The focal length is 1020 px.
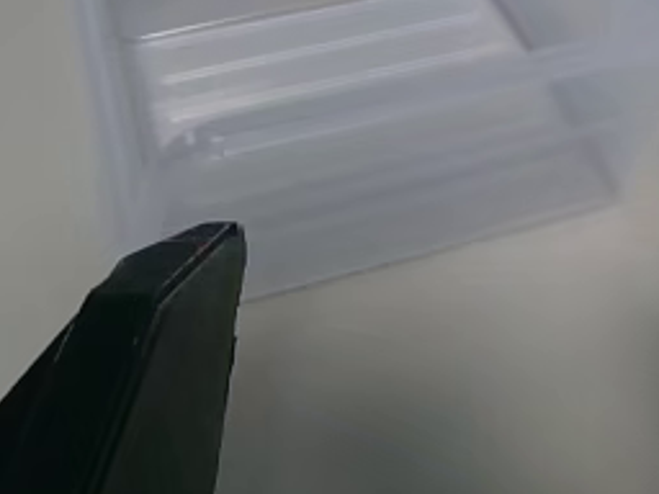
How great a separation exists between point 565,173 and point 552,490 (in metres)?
0.067

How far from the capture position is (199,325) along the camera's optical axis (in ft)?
0.366

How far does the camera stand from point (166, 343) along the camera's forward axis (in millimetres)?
101

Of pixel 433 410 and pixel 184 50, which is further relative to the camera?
pixel 184 50

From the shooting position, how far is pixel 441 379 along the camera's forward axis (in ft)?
0.585

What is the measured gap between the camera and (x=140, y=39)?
24.5 centimetres

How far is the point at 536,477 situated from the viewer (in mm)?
164

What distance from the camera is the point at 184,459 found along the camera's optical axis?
0.341 feet

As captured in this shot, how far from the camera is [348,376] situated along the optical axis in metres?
0.181

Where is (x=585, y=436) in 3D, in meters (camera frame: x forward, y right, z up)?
(0.168, 0.043, -0.032)

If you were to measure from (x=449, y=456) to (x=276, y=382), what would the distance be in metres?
0.034

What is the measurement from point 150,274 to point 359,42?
0.143 meters

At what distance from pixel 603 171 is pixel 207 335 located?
11.6 centimetres

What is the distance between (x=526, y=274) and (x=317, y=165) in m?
0.046

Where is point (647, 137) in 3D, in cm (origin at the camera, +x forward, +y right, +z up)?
(21.0, 6.8, 2.4)

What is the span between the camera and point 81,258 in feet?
0.664

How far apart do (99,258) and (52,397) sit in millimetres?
113

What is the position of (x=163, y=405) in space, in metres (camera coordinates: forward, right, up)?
(0.099, -0.015, -0.015)

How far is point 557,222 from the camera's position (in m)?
0.201
